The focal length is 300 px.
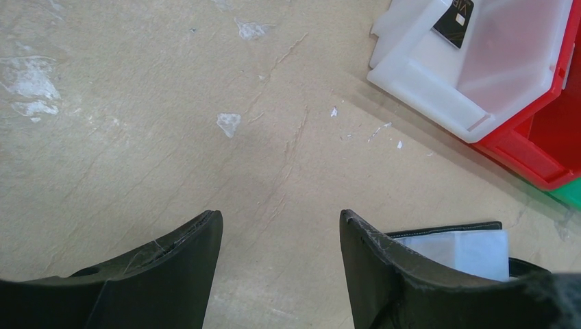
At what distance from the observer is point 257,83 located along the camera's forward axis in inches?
8.40

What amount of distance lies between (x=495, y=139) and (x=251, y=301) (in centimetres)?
23.9

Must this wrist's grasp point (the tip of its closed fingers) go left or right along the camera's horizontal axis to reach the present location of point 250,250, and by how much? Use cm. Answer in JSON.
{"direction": "left", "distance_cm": 2.4}

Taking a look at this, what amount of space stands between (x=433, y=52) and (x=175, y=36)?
0.23m

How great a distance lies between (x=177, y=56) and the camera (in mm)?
193

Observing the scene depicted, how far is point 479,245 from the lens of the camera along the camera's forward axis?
0.946 feet

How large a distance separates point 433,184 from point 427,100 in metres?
0.09

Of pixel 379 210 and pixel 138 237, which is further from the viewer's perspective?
pixel 379 210

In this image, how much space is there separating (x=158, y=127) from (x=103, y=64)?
0.05 metres

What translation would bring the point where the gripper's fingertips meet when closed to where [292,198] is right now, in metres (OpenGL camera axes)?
(0.006, 0.001, -0.075)

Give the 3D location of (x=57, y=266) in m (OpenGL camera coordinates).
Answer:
(-0.137, -0.057, -0.168)

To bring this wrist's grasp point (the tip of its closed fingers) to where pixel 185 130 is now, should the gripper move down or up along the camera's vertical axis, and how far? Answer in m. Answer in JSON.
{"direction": "up", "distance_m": 0.049}

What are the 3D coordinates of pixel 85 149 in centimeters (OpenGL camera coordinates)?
(-12.5, 1.1, -17.3)

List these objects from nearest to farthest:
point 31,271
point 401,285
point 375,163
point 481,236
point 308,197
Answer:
point 401,285 < point 31,271 < point 308,197 < point 375,163 < point 481,236

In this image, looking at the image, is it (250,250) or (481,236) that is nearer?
(250,250)

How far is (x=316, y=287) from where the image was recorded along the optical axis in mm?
231

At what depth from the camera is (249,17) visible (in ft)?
0.69

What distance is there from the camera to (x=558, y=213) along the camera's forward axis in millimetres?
355

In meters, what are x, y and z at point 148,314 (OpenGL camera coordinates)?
(-0.036, -0.036, -0.072)

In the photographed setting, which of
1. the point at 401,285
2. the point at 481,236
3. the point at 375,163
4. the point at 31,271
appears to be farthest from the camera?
the point at 481,236

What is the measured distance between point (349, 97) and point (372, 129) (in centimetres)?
3.3

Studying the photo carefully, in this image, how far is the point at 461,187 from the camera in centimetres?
29.2

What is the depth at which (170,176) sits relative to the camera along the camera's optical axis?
7.52 inches

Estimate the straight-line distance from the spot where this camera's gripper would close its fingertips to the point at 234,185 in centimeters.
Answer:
6.9

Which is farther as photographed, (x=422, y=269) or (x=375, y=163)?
(x=375, y=163)

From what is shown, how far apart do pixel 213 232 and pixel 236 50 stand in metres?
0.14

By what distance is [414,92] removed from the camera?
0.732ft
